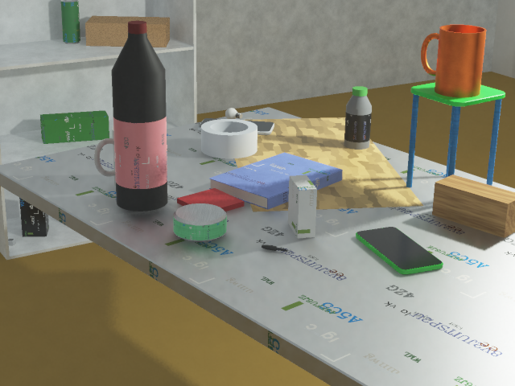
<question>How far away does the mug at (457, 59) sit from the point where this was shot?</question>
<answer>About 1.60m.</answer>
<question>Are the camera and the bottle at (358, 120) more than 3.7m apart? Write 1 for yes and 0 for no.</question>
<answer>0</answer>
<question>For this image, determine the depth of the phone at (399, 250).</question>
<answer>About 1.46m.</answer>
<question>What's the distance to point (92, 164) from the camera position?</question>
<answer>About 1.83m.</answer>
